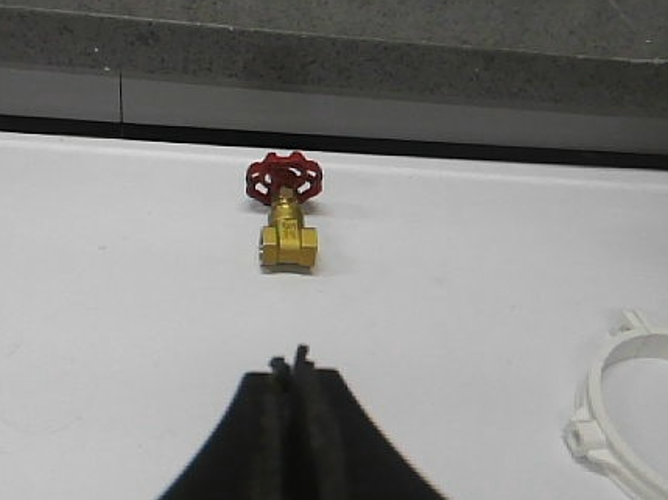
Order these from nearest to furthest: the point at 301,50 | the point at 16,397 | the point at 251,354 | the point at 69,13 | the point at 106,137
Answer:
the point at 16,397 < the point at 251,354 < the point at 69,13 < the point at 301,50 < the point at 106,137

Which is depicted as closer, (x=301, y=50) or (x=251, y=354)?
(x=251, y=354)

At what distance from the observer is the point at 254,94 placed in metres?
0.549

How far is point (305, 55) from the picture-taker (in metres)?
0.526

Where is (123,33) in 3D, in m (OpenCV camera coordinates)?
(-0.140, -0.144, 0.501)

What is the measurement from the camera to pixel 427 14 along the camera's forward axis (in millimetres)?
584

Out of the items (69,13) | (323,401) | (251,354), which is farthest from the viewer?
(69,13)

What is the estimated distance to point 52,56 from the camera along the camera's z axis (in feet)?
1.670

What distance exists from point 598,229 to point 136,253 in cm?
32.5

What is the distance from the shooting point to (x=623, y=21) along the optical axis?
0.611 meters

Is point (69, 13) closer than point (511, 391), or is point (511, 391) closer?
point (511, 391)

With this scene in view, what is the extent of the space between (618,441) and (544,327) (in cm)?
9.5

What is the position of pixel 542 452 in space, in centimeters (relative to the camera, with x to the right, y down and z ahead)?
(10.8, 10.6, 40.9)

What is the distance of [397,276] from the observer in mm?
494

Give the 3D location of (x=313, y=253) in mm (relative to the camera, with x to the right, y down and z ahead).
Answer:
(-13, 2, 475)

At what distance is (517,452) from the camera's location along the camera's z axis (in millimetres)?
406

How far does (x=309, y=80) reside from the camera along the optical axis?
54.1cm

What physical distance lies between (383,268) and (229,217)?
109 mm

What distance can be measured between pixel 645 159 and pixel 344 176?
0.248 m

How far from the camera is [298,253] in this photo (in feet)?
1.551

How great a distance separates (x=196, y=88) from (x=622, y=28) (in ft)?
1.066

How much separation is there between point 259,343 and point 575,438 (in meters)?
0.176

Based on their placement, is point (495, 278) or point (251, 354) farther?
point (495, 278)
